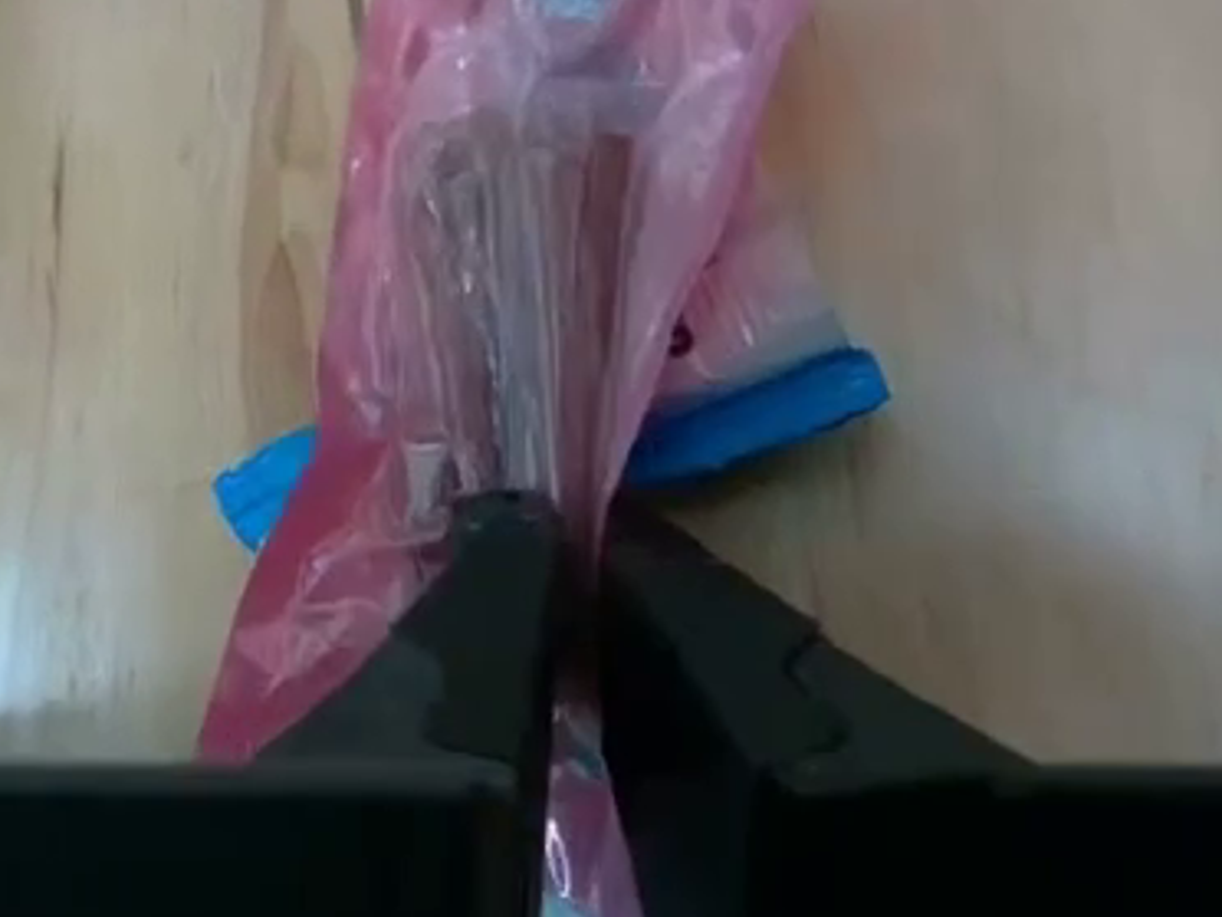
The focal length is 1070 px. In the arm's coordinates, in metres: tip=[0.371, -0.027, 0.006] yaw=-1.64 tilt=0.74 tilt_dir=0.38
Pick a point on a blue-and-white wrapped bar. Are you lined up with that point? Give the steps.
Blue-and-white wrapped bar: pixel (734, 422)
Where the gripper would land if it went straight down: (610, 556)
Offset right in the picture ~ 0.016 m
Offset up in the picture ~ 0.011 m
Picture right, in the arm's axes = (cos(yaw), sin(yaw)) = (cos(-1.64), sin(-1.64)) = (-0.069, -0.998)
Picture up, in the arm's axes = (-sin(yaw), cos(yaw)) = (0.998, -0.069)
Move = offset right * picture right + offset up * picture up = 0.016 * (-0.069, -0.998) + 0.011 * (0.998, -0.069) = (0.010, -0.017) m
New position = tip + move = (0.371, -0.027) + (0.010, -0.017) = (0.381, -0.044) m
Distance to move = sqrt(0.010**2 + (-0.017)**2) = 0.01972 m
Lined up (within 0.02 m)? 0.01972 < 0.02, so yes
